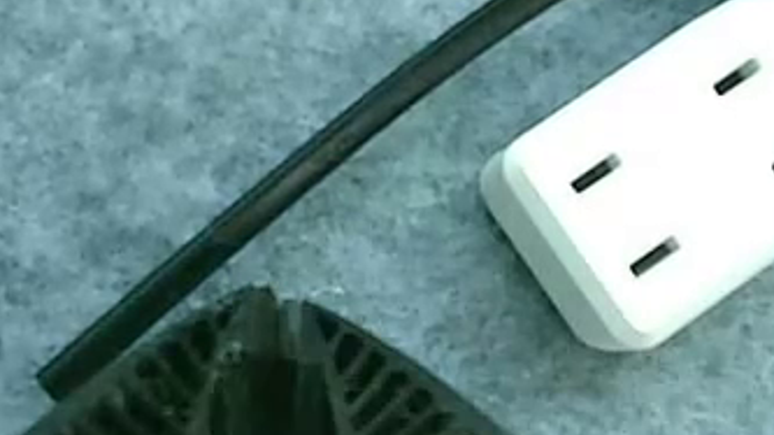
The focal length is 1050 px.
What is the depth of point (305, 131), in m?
0.138
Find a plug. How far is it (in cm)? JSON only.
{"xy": [675, 180], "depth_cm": 12.1}
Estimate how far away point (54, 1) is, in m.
0.138
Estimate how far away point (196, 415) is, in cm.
10.0
